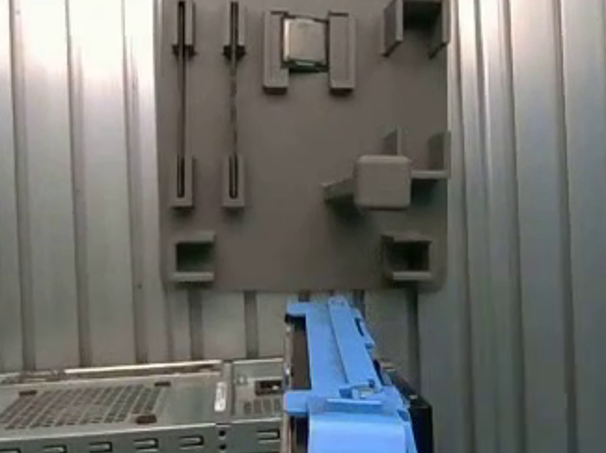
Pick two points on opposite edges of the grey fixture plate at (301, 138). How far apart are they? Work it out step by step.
Actual size ≈ 20.5 cm
Edges: (156, 140), (447, 146)
Size in the image = √((447 − 156)² + (146 − 140)²) = 291 px
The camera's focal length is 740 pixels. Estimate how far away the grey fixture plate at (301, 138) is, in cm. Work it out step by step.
Distance from the camera = focal length × actual size / size in the image = 740 × 20.5 / 291 = 52.1 cm
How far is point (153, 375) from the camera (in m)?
0.479
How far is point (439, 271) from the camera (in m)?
0.542
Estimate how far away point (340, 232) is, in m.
0.535
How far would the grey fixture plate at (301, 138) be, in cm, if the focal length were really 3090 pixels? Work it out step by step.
Distance from the camera = focal length × actual size / size in the image = 3090 × 20.5 / 291 = 217.7 cm
